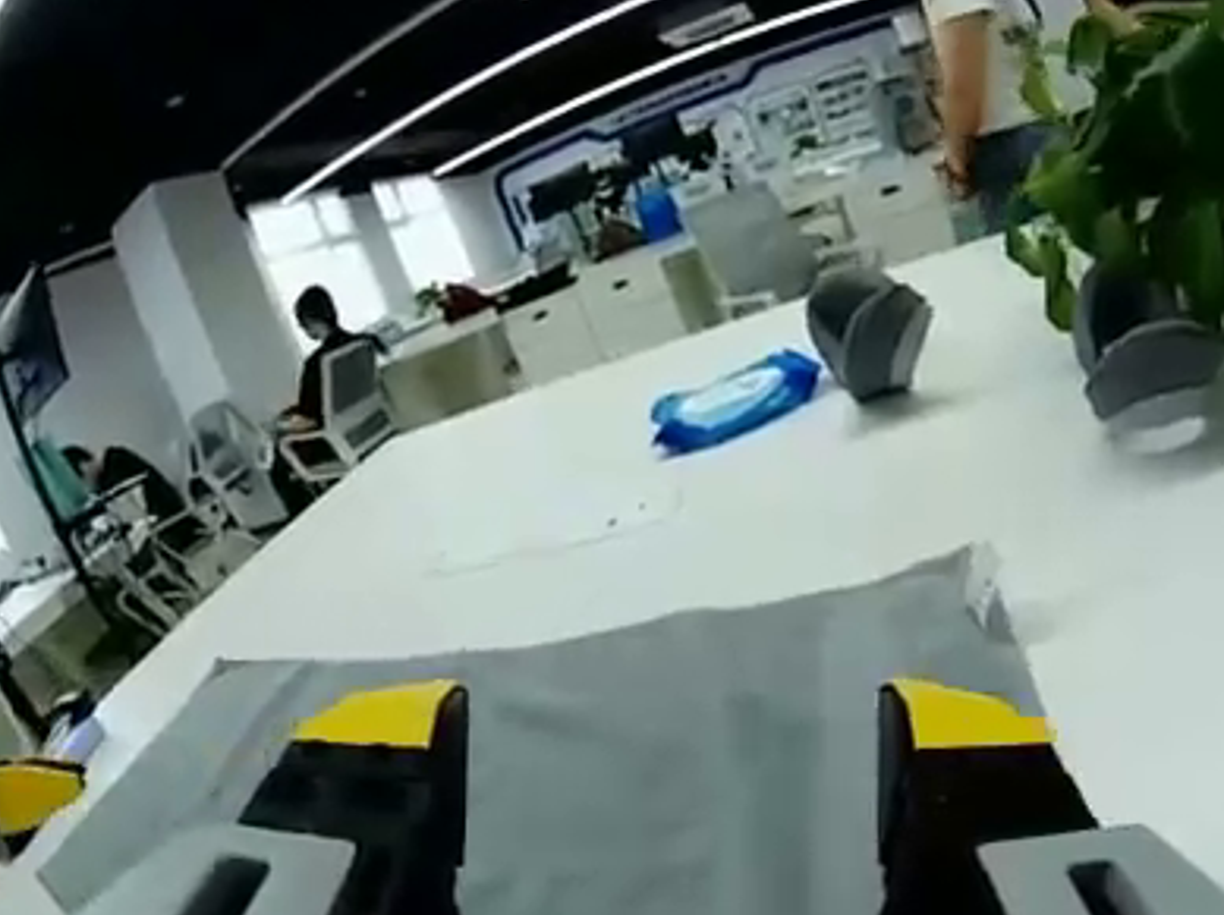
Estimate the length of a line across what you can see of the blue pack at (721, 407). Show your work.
Actual span ~ 17.8 cm
Opposite edges: (656, 434), (820, 369)
Span in the image = sqrt((820 - 656)**2 + (434 - 369)**2) = 176 px
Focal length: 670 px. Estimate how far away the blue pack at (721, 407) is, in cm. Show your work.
Depth = focal length * actual span / span in the image = 670 * 17.8 / 176 = 67.8 cm
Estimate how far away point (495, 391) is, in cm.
422.1
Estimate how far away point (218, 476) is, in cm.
352.7
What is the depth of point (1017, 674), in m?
0.253
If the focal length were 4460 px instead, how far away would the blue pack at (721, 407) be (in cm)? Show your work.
Depth = focal length * actual span / span in the image = 4460 * 17.8 / 176 = 451.1 cm
